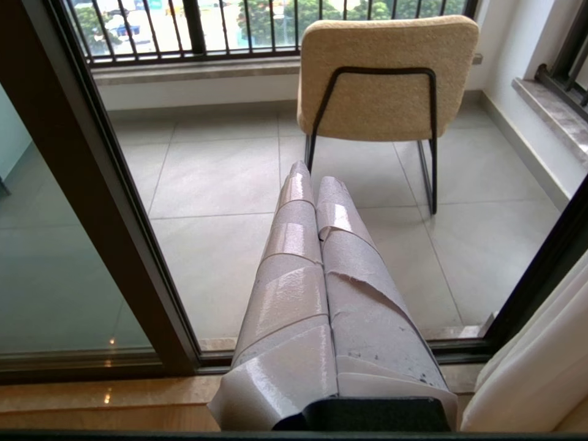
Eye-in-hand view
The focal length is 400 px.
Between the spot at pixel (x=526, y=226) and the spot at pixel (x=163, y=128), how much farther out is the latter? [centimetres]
The distance from the camera to the spot at pixel (x=163, y=128) minus the distance to the spot at pixel (x=526, y=226) comes out to 54.3 cm.
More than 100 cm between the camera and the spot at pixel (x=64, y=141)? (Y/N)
N
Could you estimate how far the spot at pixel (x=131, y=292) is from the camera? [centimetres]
The range from the camera to the spot at pixel (x=131, y=292) is 87.4 cm.
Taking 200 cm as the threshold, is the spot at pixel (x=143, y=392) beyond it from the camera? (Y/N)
N
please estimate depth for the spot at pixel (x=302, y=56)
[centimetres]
The spot at pixel (x=302, y=56) appears at a camera distance of 127.5 cm.
